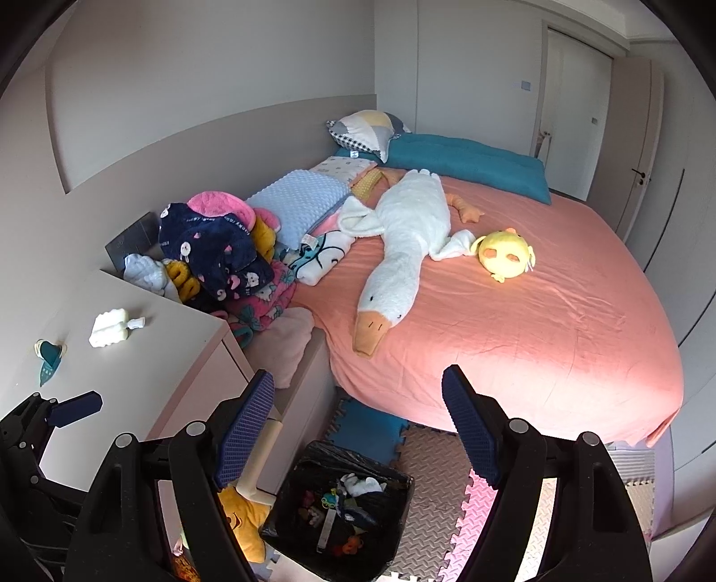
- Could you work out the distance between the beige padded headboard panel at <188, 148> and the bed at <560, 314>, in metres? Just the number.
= 1.267
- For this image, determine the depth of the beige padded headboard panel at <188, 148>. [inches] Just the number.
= 24.6
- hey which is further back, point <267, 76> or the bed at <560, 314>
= point <267, 76>
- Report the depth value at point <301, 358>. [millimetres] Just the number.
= 676
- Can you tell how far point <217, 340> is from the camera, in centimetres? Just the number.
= 32.4
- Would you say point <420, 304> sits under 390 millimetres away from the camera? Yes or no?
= No
